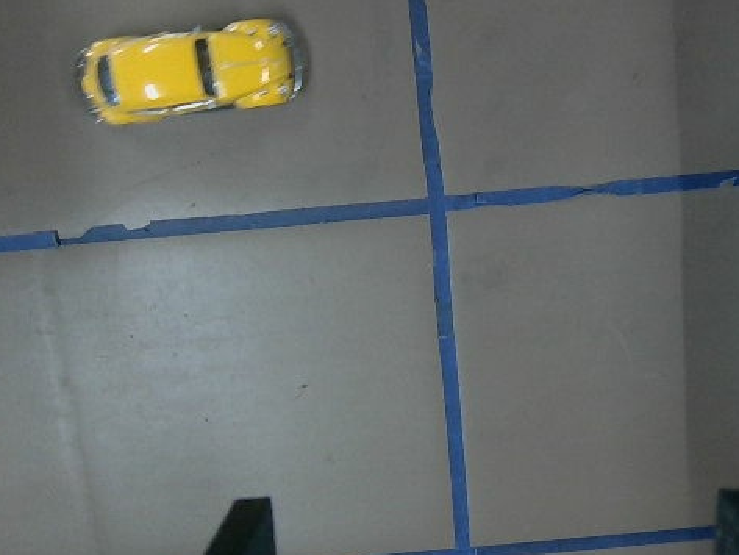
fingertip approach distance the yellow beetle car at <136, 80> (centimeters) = 25.9
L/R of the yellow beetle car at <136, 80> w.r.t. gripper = left
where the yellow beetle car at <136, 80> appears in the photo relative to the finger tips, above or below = above
